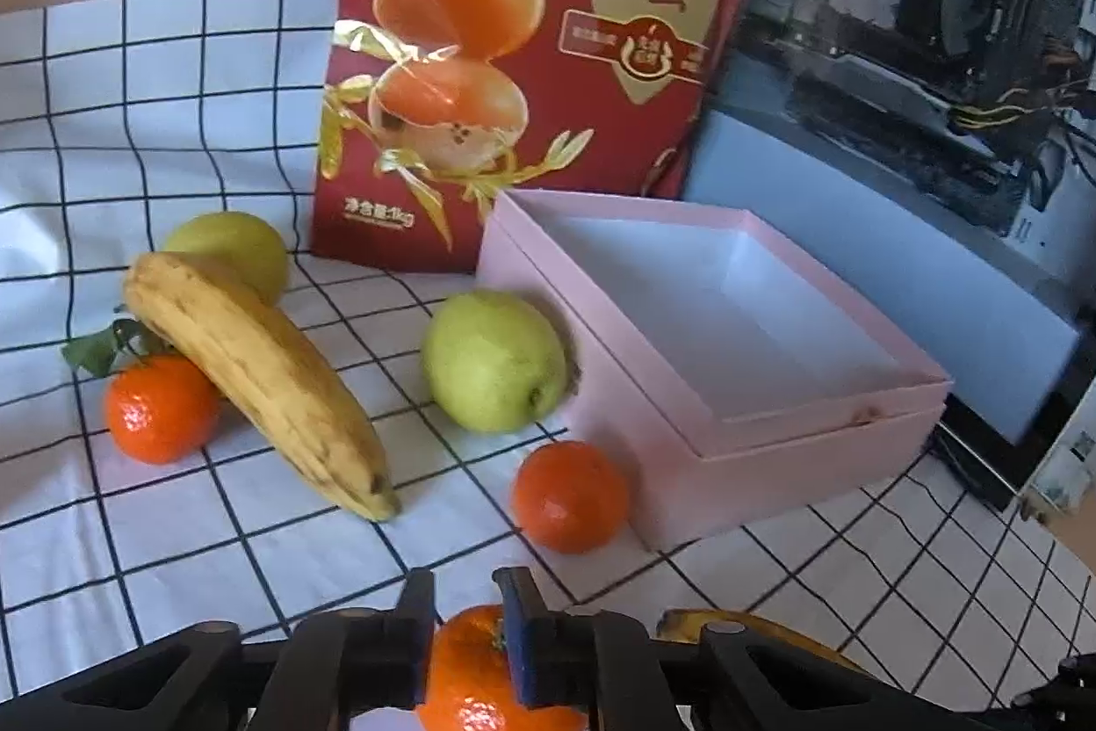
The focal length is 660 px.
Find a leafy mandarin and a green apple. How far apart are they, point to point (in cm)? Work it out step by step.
Leafy mandarin: pixel (160, 408), depth ≈ 22.3 cm
Green apple: pixel (493, 360), depth ≈ 25.4 cm
Gap across the image ≈ 12.4 cm
Depth gap = 25.4 − 22.3 = 3.1 cm
Total distance = √(gap across the image² + depth gap²) = √(12.4² + 3.1²) = 12.8 cm
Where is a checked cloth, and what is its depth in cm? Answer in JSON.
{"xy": [24, 196], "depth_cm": 25.9}
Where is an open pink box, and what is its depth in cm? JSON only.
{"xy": [796, 451], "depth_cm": 23.6}
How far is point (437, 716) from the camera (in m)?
0.163
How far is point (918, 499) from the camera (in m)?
0.305
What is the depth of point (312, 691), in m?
0.075
